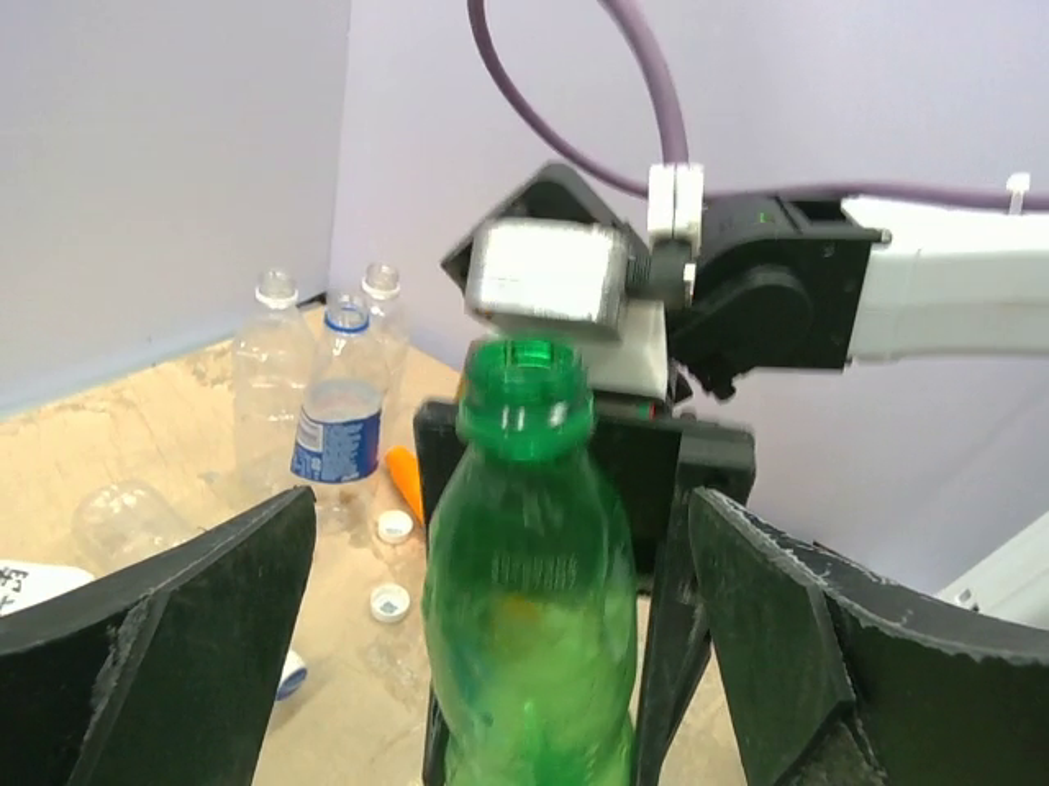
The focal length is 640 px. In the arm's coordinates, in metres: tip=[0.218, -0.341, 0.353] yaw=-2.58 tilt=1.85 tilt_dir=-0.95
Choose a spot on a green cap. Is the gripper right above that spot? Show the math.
Green cap: pixel (526, 408)
Spot straight below the gripper: (499, 503)
Error right in the image ~ 0.000 m
Error up in the image ~ -0.002 m
Image right, in the arm's axes = (cos(yaw), sin(yaw)) = (cos(-2.58), sin(-2.58)) = (-0.846, -0.533)
Image up, in the arm's axes = (-sin(yaw), cos(yaw)) = (0.533, -0.846)
Move = error right * image right + error up * image up = 0.000 * (-0.846, -0.533) + (-0.002) * (0.533, -0.846) = (-0.001, 0.002) m
Target = tip + move = (0.218, -0.341) + (-0.001, 0.002) = (0.217, -0.339) m
Length of the move = sqrt((-0.001)**2 + 0.002**2) = 0.002 m
Lined up (within 0.02 m)? 0.002 < 0.02, so yes
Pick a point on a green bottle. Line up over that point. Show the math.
Green bottle: pixel (530, 598)
Spot straight below the gripper: (499, 503)
Error right in the image ~ 0.009 m
Error up in the image ~ -0.015 m
Image right, in the arm's axes = (cos(yaw), sin(yaw)) = (cos(-2.58), sin(-2.58)) = (-0.846, -0.533)
Image up, in the arm's axes = (-sin(yaw), cos(yaw)) = (0.533, -0.846)
Move = error right * image right + error up * image up = 0.009 * (-0.846, -0.533) + (-0.015) * (0.533, -0.846) = (-0.016, 0.008) m
Target = tip + move = (0.218, -0.341) + (-0.016, 0.008) = (0.202, -0.333) m
Length of the move = sqrt((-0.016)**2 + 0.008**2) = 0.018 m
Lined up before the move (within 0.02 m)? 0.018 < 0.02, so yes
